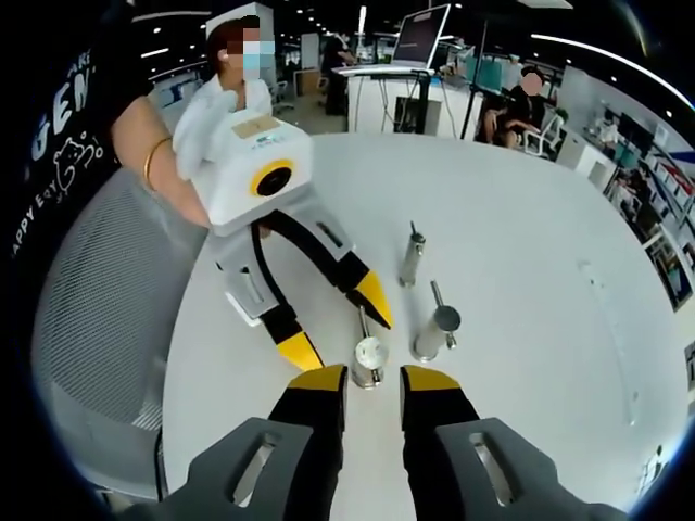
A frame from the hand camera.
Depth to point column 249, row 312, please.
About 5.2in.
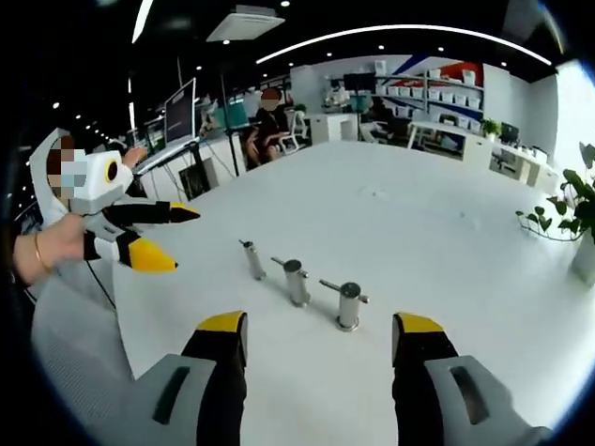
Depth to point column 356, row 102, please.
About 132.9in.
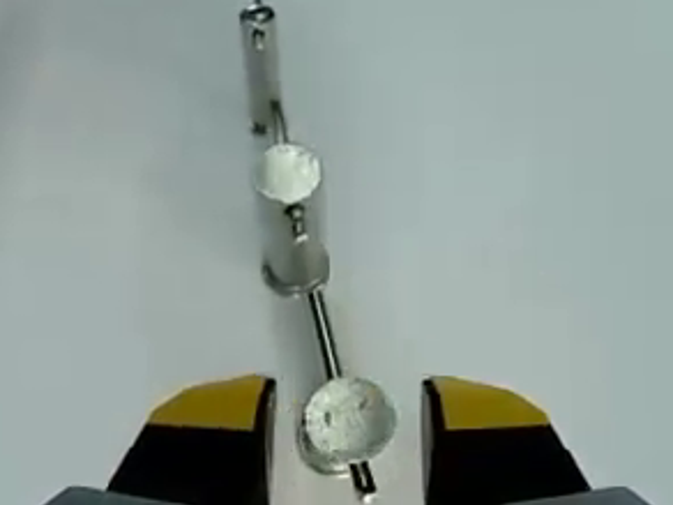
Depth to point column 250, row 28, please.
About 6.4in.
